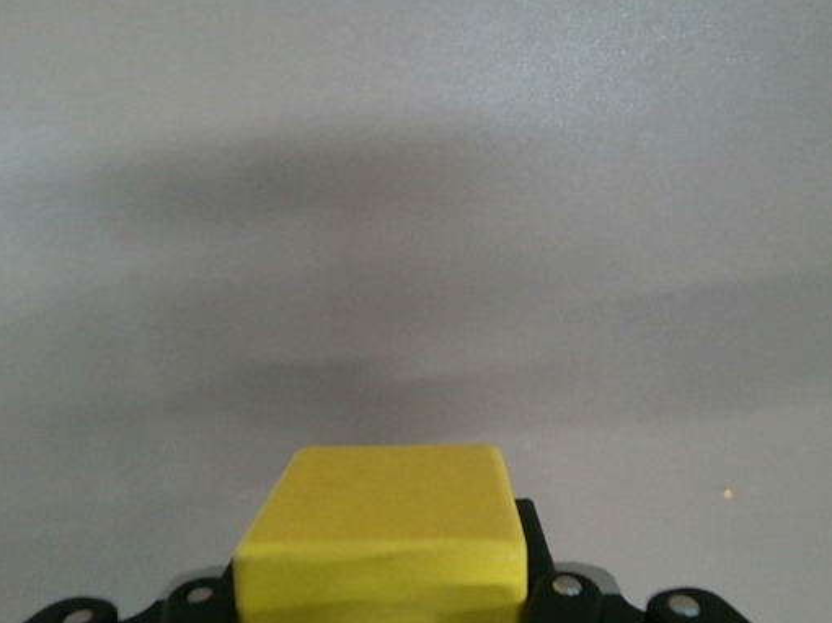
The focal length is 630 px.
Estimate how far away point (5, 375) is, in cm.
25.5
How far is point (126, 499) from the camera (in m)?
0.27
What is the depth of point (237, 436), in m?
0.26
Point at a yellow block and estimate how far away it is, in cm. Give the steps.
Pixel: (380, 565)
Endpoints: (235, 566), (526, 566)
Size in pixels = 526 − 235 = 291 px
True size ≈ 5.0 cm
Distance from the camera = focal length × true size / size in pixels = 630 × 5.0 / 291 = 10.8 cm
